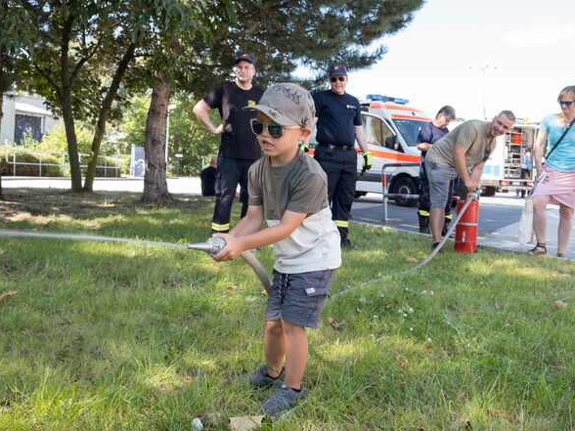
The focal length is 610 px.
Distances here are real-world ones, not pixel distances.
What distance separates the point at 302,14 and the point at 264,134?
9600 millimetres

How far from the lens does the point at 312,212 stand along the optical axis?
263 centimetres

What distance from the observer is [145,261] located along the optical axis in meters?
5.37

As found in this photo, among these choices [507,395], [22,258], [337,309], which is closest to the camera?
[507,395]

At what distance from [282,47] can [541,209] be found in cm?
621

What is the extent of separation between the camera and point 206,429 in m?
2.39

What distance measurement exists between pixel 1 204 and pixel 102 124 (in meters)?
6.90

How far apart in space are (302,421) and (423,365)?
95 cm

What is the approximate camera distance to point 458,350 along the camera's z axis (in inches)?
137

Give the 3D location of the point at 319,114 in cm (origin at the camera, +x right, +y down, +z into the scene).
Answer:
(35, -111, 678)

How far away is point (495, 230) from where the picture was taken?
35.4 ft

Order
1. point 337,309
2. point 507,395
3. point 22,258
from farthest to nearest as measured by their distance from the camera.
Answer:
1. point 22,258
2. point 337,309
3. point 507,395

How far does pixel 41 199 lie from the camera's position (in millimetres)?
12681

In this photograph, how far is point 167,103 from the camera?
479 inches

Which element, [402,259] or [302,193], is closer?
[302,193]

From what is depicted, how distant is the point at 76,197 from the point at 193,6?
8.20 m

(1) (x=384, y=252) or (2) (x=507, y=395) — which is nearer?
(2) (x=507, y=395)

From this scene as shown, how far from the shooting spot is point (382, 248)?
281 inches

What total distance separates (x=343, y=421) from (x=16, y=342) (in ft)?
5.84

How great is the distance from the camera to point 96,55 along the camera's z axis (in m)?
16.6

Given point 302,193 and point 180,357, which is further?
point 180,357

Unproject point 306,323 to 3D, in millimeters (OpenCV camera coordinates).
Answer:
(83, 471, 2691)

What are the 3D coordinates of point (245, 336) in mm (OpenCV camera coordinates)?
(-240, 697, 3512)
